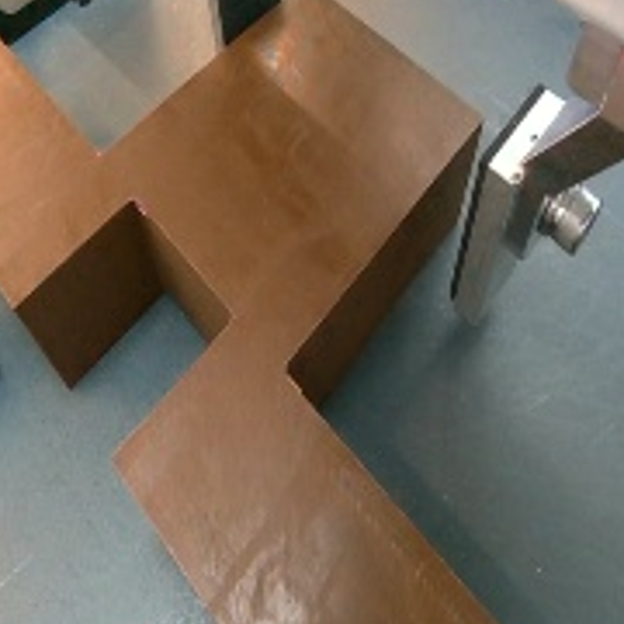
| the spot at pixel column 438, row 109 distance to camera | 13.0 cm |
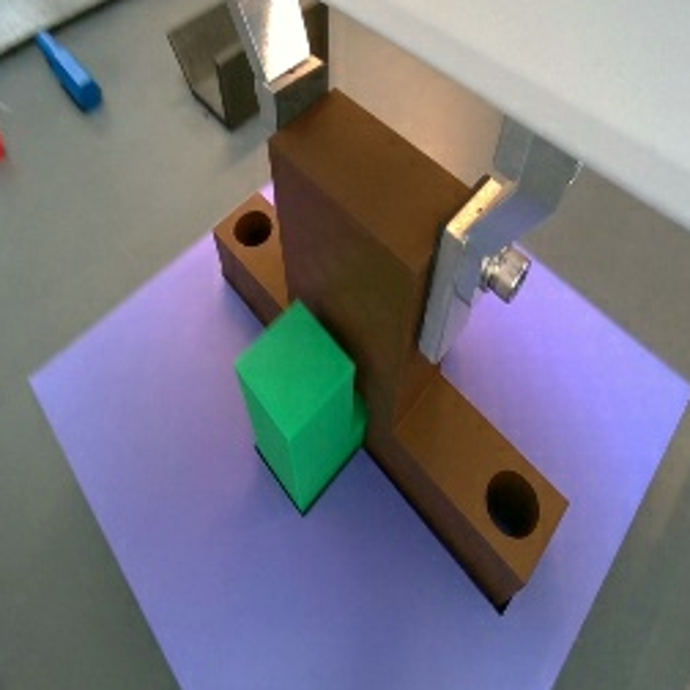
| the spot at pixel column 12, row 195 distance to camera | 33.9 cm |
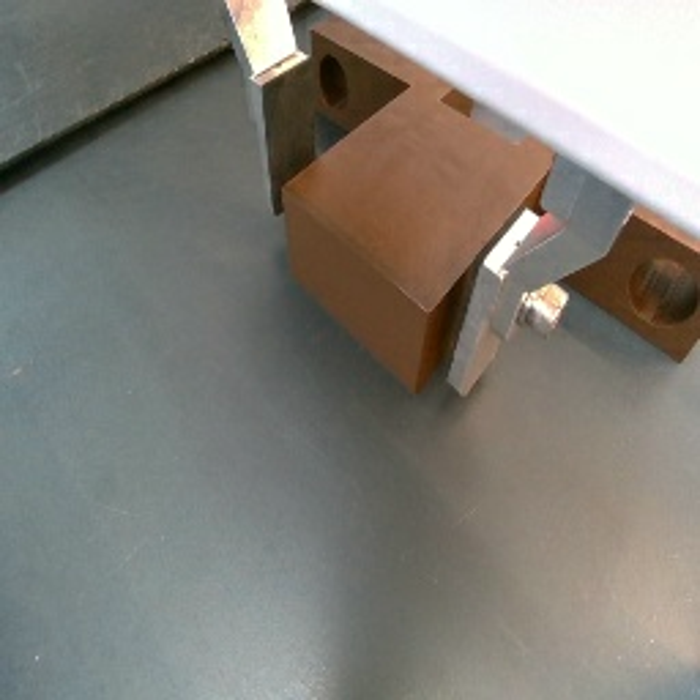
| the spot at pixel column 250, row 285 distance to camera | 16.1 cm |
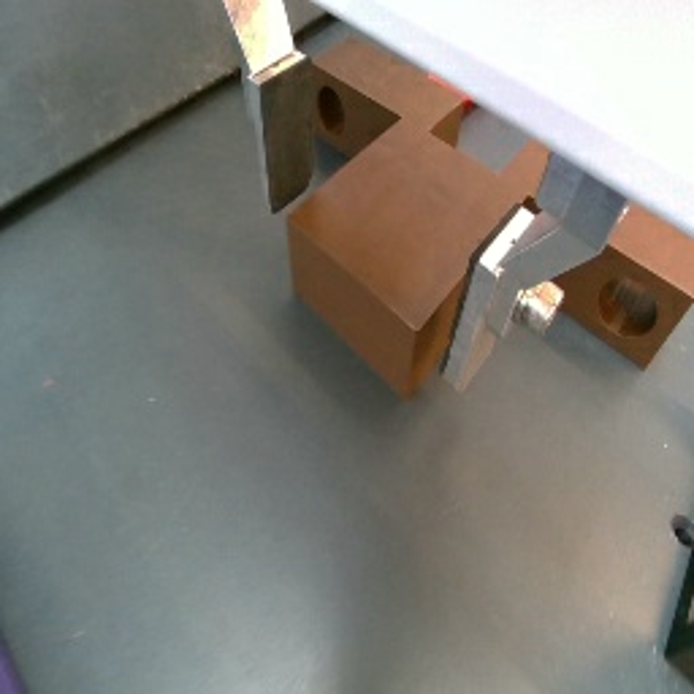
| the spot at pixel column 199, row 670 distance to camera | 11.3 cm |
